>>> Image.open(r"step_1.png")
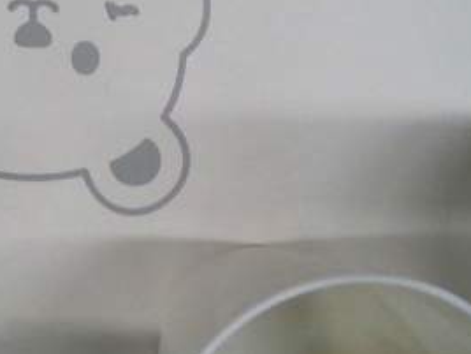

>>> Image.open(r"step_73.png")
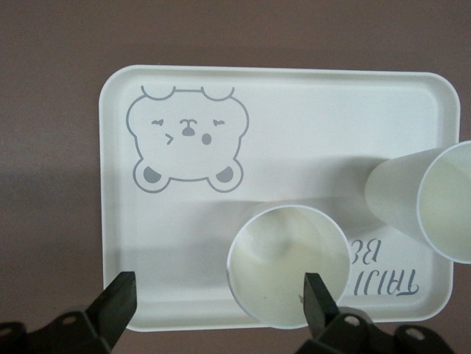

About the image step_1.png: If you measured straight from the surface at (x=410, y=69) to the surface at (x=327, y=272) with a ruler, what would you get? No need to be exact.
Around 7 cm
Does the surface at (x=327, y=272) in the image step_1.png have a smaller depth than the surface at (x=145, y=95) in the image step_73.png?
Yes
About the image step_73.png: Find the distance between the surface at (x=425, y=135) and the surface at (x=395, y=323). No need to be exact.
Around 18 cm
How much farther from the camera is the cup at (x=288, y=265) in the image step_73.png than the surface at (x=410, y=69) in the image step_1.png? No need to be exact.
4 cm
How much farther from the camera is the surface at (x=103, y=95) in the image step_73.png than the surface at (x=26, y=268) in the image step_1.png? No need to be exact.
3 cm
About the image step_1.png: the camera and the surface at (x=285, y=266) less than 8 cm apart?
No
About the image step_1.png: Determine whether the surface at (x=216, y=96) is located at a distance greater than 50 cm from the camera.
No
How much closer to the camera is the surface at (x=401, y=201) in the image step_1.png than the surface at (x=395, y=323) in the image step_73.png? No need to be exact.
5 cm
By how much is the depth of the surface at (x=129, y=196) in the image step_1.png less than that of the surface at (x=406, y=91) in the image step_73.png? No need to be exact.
5 cm
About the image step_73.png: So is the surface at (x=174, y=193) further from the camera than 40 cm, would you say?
No
